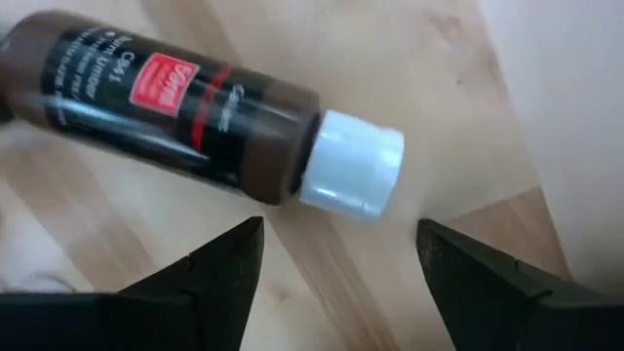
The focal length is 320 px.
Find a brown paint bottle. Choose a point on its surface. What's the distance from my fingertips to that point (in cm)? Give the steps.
Where the fingertips would meet: at (345, 232), depth ≈ 10.9 cm
Brown paint bottle: at (176, 97), depth ≈ 7.9 cm
Forward = object depth − fingertip depth = 7.9 − 10.9 = -3.0 cm
Right of the fingertips ≈ -4.5 cm
Down from the fingertips ≈ -3.9 cm
Total distance = √(forward² + right² + down²) = √((-3.0)² + (-4.5)² + (-3.9)²) = 6.7 cm
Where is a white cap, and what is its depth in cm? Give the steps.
Position in the image: (350, 166)
Edge pixels: (339, 212), (368, 123)
Apparent size = √((368 − 339)² + (212 − 123)²) = 94 px
Physical size ≈ 2.5 cm
Depth = focal length × physical size / apparent size = 320 × 2.5 / 94 = 8.5 cm
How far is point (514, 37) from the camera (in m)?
0.087
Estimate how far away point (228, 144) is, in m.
0.080
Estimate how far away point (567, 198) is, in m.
0.099
